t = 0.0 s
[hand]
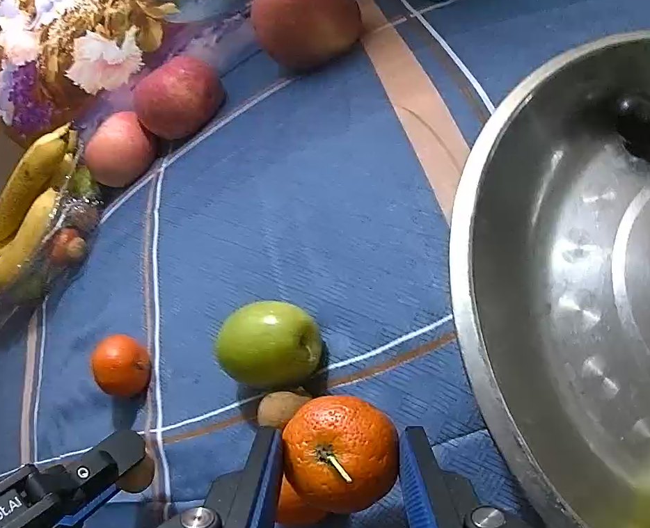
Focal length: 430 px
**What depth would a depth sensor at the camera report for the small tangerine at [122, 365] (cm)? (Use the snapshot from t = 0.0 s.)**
Its depth is about 22.9 centimeters.

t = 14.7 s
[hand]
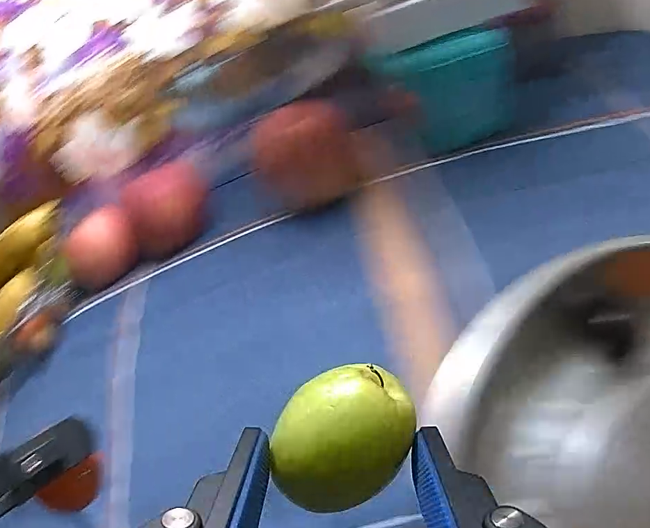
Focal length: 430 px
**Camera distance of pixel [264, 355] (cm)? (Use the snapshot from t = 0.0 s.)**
17.0 centimeters, roughly.

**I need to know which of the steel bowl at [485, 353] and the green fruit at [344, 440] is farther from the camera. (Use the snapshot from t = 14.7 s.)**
The steel bowl is more distant.

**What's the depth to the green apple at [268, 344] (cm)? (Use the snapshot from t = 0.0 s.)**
It's about 17.0 centimeters away.

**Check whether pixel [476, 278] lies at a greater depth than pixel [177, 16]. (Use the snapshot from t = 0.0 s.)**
no

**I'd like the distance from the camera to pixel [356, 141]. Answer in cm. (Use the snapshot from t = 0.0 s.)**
It's roughly 23.2 centimeters from the lens.

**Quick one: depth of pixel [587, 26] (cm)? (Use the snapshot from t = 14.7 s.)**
Roughly 36.7 centimeters.

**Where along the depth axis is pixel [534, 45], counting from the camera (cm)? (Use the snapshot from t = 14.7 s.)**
I'd say 31.6 centimeters.

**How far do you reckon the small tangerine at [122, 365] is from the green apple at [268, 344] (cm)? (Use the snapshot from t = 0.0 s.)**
11.7 centimeters or so.

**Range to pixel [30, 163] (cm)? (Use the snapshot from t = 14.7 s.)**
I'd estimate 34.8 centimeters.

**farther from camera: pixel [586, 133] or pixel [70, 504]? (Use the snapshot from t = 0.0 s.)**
Pixel [586, 133] is further.

